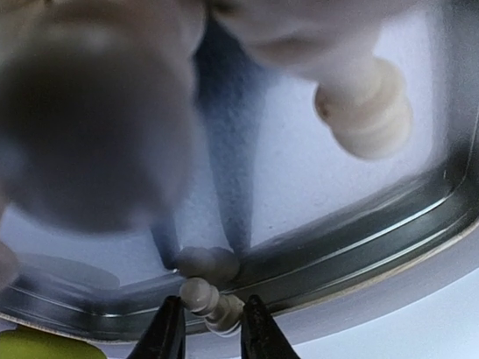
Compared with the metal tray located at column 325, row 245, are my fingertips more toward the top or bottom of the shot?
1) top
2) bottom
2
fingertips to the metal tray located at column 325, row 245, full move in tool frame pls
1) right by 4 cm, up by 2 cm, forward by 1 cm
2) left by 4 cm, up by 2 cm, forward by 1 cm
1
